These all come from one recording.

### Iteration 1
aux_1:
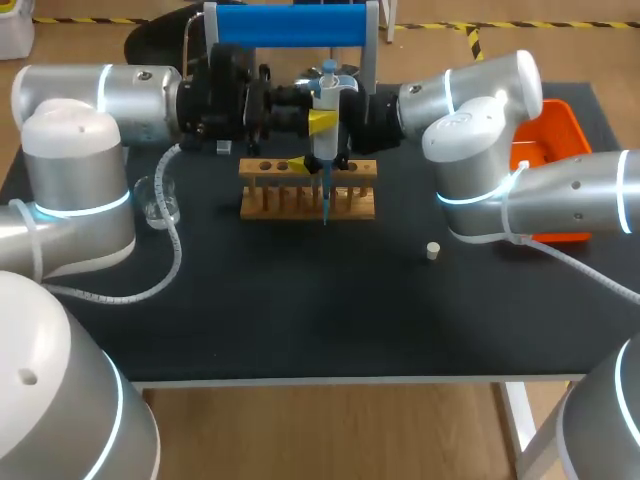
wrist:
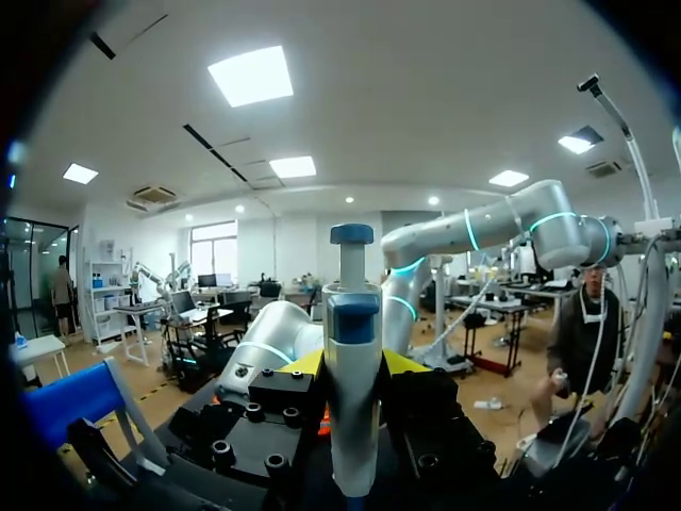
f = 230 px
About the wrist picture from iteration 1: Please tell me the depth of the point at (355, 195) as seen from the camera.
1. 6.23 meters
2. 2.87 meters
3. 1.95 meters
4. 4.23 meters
4.
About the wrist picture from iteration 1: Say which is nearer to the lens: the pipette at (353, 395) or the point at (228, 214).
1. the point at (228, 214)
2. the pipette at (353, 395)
2.

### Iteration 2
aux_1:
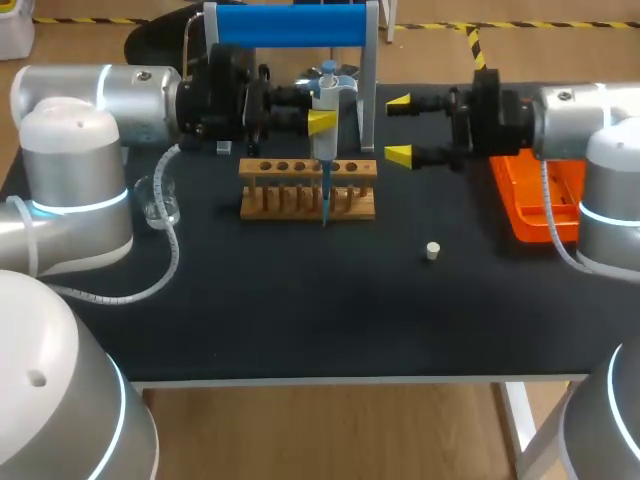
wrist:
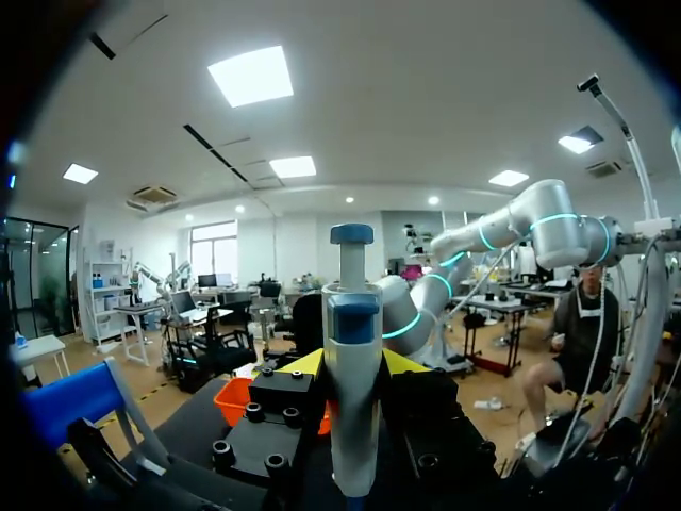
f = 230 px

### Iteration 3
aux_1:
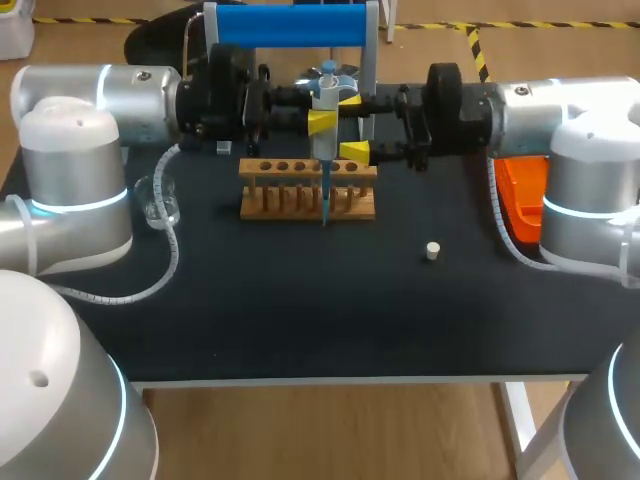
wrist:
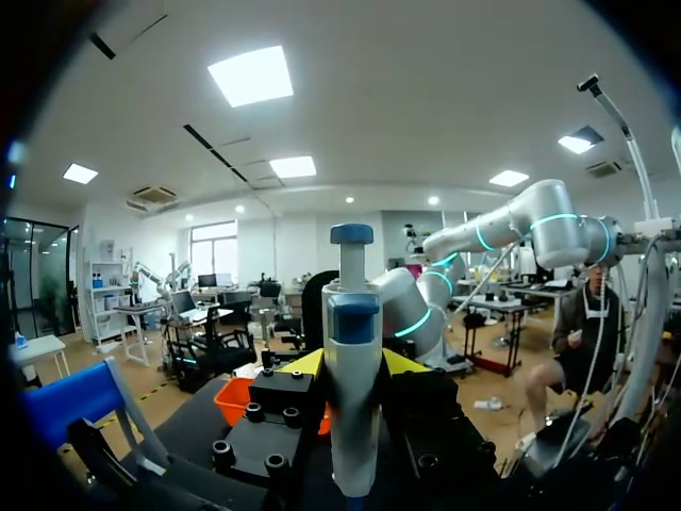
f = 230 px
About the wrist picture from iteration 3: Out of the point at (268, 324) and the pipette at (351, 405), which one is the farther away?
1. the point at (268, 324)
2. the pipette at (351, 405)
1.
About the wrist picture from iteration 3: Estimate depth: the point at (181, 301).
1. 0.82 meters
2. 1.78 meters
2.
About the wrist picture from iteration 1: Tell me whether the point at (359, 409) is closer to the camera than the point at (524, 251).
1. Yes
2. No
1.
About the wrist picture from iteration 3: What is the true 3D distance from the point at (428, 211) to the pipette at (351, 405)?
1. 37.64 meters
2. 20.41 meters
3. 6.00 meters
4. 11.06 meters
3.
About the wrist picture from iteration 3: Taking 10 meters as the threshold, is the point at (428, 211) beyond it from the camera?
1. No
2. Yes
1.
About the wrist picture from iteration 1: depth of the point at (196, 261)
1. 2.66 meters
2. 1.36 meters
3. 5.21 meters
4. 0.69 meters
3.
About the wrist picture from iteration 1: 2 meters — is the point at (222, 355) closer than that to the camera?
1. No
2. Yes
2.
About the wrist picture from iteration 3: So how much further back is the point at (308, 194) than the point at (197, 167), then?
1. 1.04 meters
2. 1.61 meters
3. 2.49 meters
2.
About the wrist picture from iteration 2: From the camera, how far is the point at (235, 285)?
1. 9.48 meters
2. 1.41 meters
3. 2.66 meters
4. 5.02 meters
4.
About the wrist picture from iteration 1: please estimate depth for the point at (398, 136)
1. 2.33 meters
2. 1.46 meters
1.
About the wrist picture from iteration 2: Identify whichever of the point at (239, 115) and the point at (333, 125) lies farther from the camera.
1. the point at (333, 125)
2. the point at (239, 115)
1.
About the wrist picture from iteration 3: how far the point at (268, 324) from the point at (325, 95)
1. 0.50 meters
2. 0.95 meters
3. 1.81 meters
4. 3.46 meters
4.
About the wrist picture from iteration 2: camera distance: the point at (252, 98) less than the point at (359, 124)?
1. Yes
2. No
1.
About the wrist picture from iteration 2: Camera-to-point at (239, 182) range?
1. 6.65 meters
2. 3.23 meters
2.
